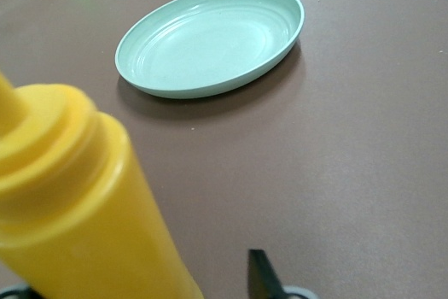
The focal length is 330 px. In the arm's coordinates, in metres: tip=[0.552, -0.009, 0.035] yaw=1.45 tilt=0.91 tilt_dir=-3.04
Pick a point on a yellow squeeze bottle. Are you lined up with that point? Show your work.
Yellow squeeze bottle: pixel (42, 171)
Spot straight below the gripper: (165, 259)
Gap right in the image ~ 0.008 m, after correcting for the viewing angle (in raw pixels, the point is left of the landing spot)
Gap up in the image ~ -0.026 m, after correcting for the viewing angle (in raw pixels, the point is above the landing spot)
Image right, in the arm's axes = (cos(yaw), sin(yaw)) = (cos(1.45), sin(1.45)) = (0.121, 0.993)
Image up, in the arm's axes = (-sin(yaw), cos(yaw)) = (-0.993, 0.121)
Move = gap right * image right + gap up * image up = 0.008 * (0.121, 0.993) + (-0.026) * (-0.993, 0.121) = (0.027, 0.005) m
Goal = tip + move = (0.552, -0.009) + (0.027, 0.005) = (0.579, -0.004) m
Length of the move = sqrt(0.027**2 + 0.005**2) = 0.027 m
Lined up (within 0.02 m)? 0.027 >= 0.02, so no
